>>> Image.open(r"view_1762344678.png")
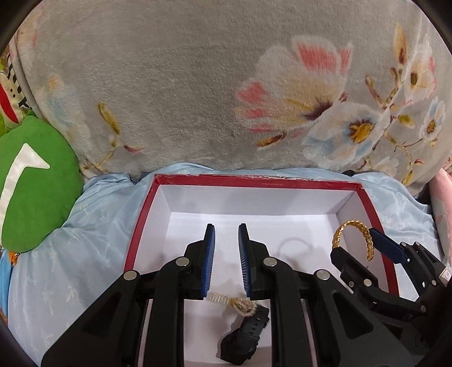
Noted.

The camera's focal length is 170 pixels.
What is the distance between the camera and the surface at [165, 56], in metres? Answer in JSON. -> {"value_m": 0.171}
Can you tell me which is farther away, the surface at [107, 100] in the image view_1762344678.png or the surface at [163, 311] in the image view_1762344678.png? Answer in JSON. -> {"value": "surface at [107, 100] in the image view_1762344678.png"}
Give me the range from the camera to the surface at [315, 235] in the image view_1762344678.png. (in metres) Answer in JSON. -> {"value_m": 0.262}
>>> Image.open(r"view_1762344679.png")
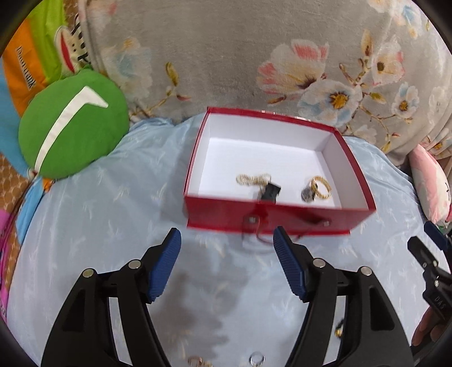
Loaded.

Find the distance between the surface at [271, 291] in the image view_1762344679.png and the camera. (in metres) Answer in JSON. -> {"value_m": 0.214}
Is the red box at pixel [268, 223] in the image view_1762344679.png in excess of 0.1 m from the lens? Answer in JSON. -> {"value": true}
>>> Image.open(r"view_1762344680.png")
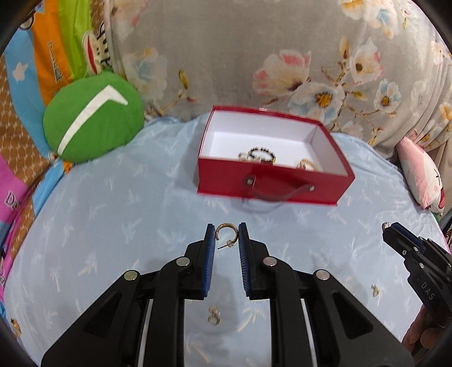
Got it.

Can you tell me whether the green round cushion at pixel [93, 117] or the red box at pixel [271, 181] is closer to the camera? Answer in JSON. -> {"value": "red box"}
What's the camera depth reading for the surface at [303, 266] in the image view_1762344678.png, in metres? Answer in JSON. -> {"value_m": 0.226}
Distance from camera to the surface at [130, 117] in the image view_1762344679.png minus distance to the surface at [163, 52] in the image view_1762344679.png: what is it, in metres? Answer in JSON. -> {"value_m": 0.158}
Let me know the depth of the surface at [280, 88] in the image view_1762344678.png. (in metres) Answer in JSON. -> {"value_m": 0.215}
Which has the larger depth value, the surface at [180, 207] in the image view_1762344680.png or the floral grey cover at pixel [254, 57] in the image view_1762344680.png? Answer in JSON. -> {"value": "floral grey cover at pixel [254, 57] in the image view_1762344680.png"}
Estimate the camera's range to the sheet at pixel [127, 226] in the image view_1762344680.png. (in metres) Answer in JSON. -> {"value_m": 0.271}
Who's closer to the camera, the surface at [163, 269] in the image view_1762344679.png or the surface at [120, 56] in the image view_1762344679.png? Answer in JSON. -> {"value": "surface at [163, 269] in the image view_1762344679.png"}
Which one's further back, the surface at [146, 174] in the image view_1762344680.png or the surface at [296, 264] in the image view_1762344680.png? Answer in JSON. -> {"value": "surface at [146, 174] in the image view_1762344680.png"}
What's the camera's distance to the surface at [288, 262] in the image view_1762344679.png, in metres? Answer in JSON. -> {"value_m": 0.085}
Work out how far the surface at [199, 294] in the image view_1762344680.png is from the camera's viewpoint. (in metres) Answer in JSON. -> {"value_m": 0.063}
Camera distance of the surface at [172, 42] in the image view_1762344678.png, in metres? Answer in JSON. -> {"value_m": 0.156}
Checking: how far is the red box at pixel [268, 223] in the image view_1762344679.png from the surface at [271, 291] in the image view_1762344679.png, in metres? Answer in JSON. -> {"value_m": 0.105}
